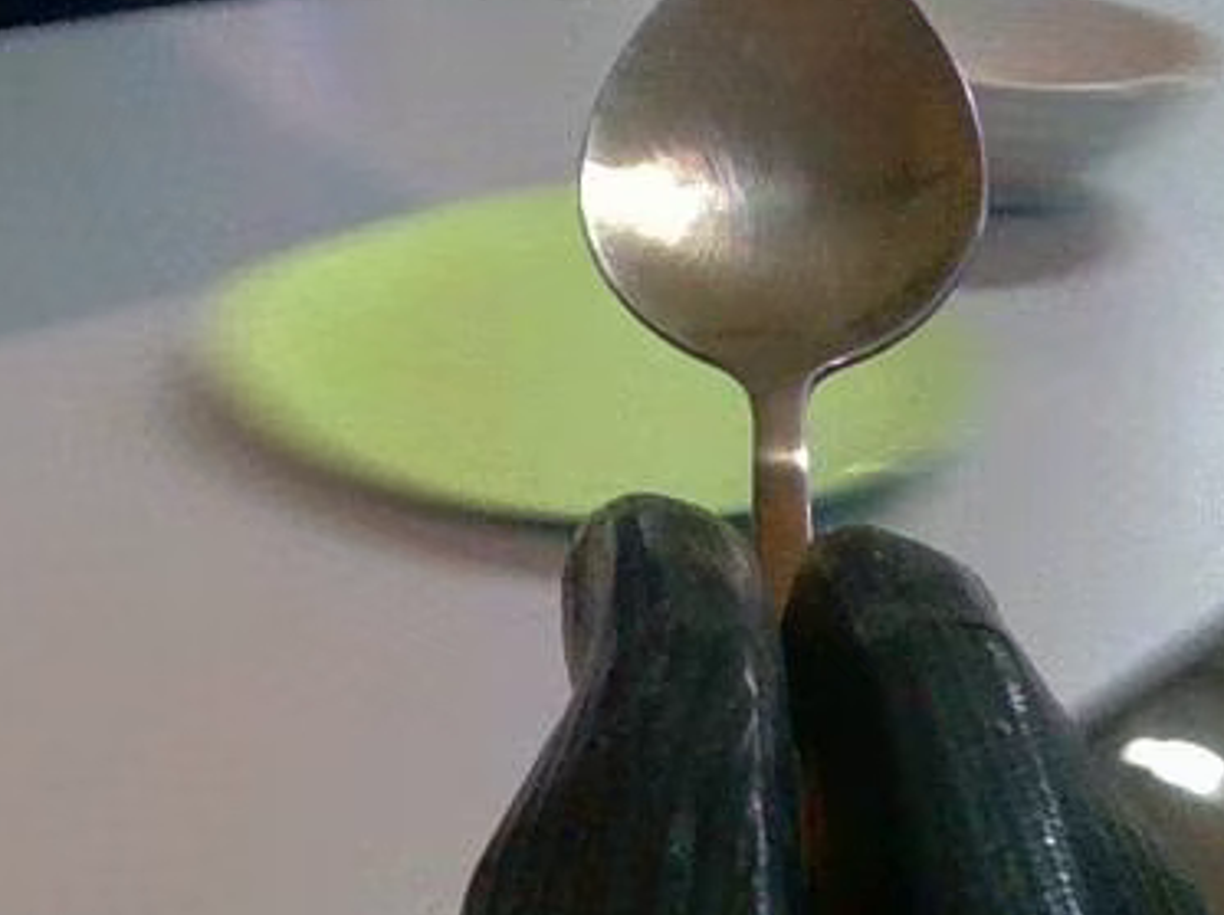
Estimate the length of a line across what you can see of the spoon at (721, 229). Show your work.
Physical size ≈ 3.8 cm
Opposite edges: (582, 154), (911, 331)
Size in the image = √((911 - 582)² + (331 - 154)²) = 374 px
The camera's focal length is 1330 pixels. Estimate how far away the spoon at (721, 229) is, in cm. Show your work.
Distance from the camera = focal length × physical size / size in the image = 1330 × 3.8 / 374 = 13.5 cm
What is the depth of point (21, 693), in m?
0.295
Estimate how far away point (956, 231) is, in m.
0.128
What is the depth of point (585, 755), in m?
0.068
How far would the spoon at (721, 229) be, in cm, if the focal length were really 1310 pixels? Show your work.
Distance from the camera = focal length × physical size / size in the image = 1310 × 3.8 / 374 = 13.3 cm
